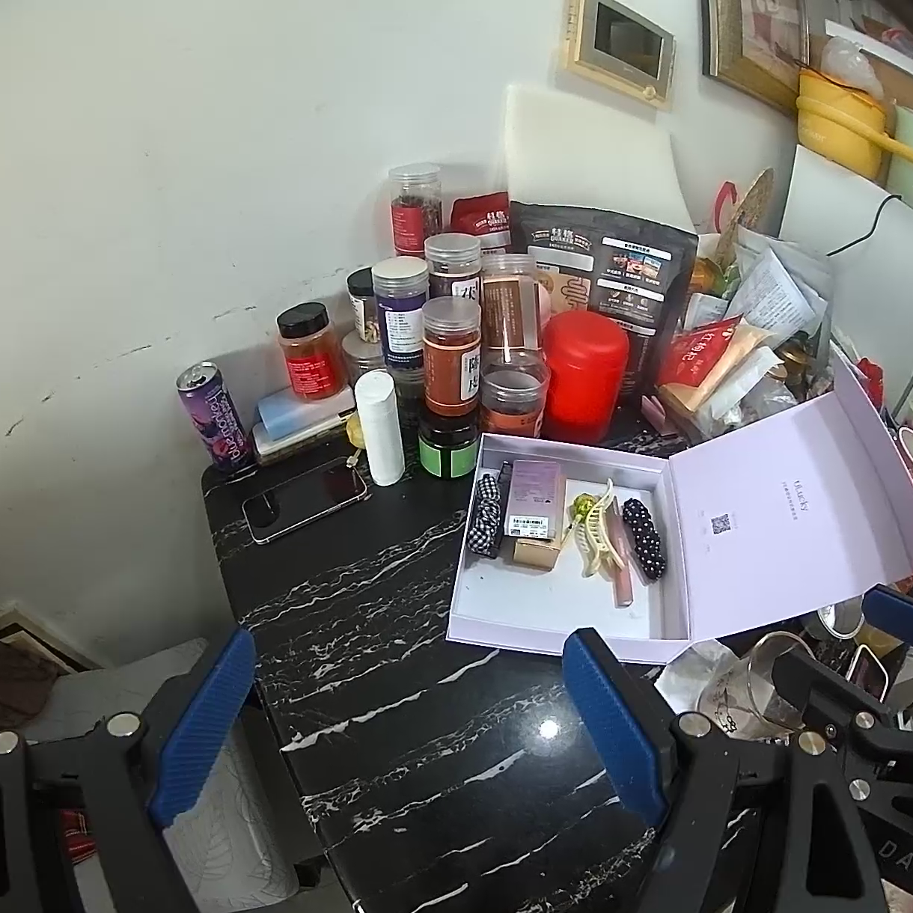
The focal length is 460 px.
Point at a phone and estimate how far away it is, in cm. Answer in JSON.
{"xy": [333, 486], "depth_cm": 53.7}
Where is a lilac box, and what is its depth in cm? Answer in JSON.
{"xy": [799, 510], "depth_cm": 29.8}
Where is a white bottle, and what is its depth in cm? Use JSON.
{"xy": [375, 388], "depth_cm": 44.9}
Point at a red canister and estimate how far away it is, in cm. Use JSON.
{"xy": [587, 348], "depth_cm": 44.2}
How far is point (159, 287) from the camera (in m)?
0.408
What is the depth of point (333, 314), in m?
0.529
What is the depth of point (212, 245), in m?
0.405
